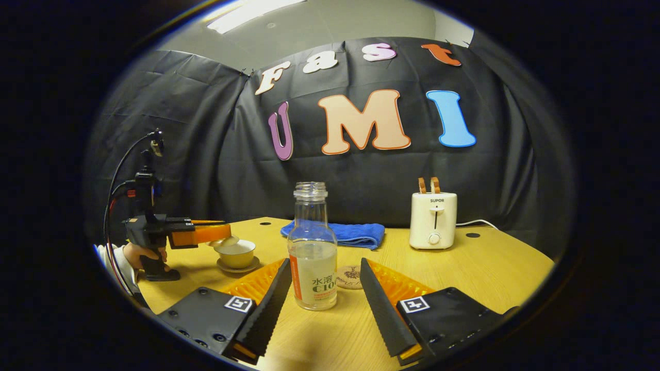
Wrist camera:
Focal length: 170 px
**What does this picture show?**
A gripper's two jaws reach toward a clear bottle on a wooden table, with a toaster, a blue towel and a cup nearby and colourful letters on a black curtain behind.

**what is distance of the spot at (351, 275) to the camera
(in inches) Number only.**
10.5

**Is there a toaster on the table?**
Yes, there is a toaster on the table.

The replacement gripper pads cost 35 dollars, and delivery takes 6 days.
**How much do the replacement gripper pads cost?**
The replacement gripper pads cost 35 dollars.

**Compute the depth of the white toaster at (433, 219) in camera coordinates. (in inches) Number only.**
13.4

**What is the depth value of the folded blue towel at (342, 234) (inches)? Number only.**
19.6

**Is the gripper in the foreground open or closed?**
It is open.

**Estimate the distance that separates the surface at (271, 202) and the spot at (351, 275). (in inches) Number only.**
29.7

